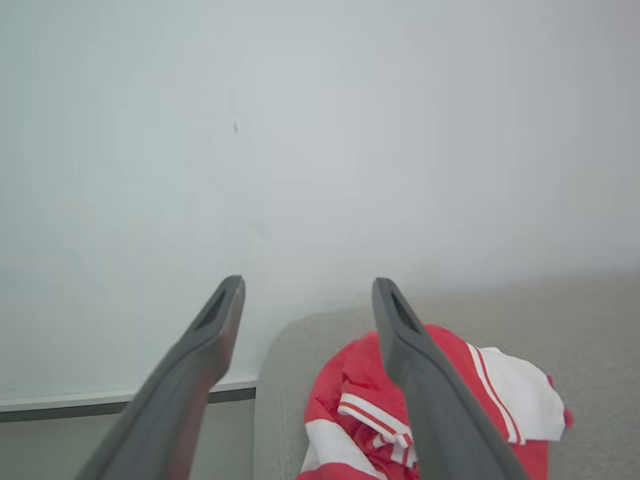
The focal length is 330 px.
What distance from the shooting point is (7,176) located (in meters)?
0.468

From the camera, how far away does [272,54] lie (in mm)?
437

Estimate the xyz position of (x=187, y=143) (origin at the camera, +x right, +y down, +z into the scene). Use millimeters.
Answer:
(-194, -139, 476)

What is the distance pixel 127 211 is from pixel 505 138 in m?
0.602

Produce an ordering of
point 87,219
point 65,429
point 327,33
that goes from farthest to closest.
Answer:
point 65,429 → point 87,219 → point 327,33

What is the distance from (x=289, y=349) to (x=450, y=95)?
1.410ft

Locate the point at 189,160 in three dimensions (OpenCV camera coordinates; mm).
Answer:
(-196, -118, 486)

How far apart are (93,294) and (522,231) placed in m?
0.791

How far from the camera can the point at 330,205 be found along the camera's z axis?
0.540 metres

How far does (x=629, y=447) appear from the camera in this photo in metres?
0.272

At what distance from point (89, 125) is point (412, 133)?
46.2cm

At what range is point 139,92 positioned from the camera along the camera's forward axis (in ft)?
1.444

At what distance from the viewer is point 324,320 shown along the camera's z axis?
0.481 metres

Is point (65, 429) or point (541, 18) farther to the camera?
point (65, 429)

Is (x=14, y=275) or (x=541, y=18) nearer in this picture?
(x=541, y=18)

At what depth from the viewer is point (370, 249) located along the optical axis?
0.585 metres

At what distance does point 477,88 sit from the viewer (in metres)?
0.476

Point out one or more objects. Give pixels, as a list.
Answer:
- clothing (354, 381)
